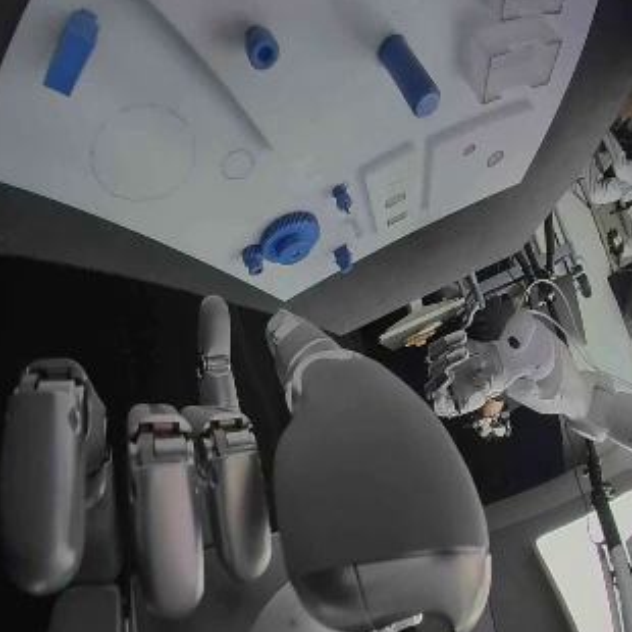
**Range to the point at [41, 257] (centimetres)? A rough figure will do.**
Looks like 14 centimetres.

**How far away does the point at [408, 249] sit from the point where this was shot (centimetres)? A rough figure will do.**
44 centimetres from the camera.

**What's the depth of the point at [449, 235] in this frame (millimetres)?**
That's 445 millimetres.

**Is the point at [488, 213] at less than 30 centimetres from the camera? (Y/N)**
N.

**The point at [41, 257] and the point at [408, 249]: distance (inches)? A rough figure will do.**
Roughly 18 inches.

